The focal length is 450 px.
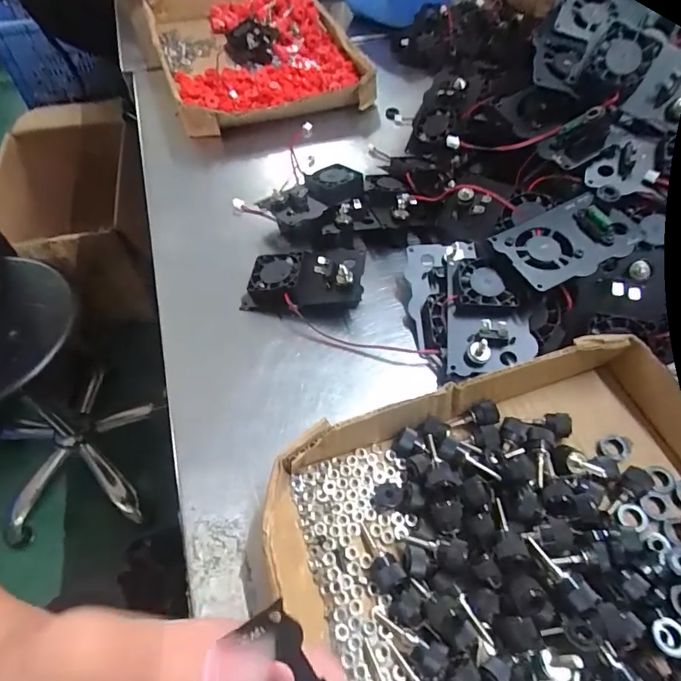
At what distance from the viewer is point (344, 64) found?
51.6 centimetres

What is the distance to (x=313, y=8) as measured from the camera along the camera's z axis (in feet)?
1.850

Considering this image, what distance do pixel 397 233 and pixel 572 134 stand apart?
139mm

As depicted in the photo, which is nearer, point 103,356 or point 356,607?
point 356,607

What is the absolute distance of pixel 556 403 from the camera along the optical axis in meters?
0.291

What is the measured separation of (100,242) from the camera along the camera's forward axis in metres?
1.036

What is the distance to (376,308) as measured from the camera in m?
0.345

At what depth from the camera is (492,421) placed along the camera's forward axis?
0.270 meters

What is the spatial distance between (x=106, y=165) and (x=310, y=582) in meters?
1.193

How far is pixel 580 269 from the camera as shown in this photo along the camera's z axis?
28.9 cm

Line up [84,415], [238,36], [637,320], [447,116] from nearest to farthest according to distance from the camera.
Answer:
[637,320], [447,116], [238,36], [84,415]

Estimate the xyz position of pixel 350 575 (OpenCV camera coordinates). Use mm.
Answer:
(5, 120, 231)

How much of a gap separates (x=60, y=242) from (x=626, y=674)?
3.987 ft

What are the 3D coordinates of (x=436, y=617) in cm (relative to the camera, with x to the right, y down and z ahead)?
(4.3, 12.4, 20.2)

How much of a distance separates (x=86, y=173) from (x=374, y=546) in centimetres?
125.0

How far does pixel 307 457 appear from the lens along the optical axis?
0.850 ft

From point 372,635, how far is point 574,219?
0.280 metres

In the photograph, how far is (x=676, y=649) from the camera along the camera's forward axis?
0.205 metres

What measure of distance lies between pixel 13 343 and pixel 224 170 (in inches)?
17.29

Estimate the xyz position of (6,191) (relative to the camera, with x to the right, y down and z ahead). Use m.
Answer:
(-0.927, -0.414, 1.255)

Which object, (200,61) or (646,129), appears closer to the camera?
(646,129)

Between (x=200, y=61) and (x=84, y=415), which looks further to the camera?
(x=84, y=415)

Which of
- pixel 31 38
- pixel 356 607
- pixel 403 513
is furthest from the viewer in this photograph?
pixel 31 38
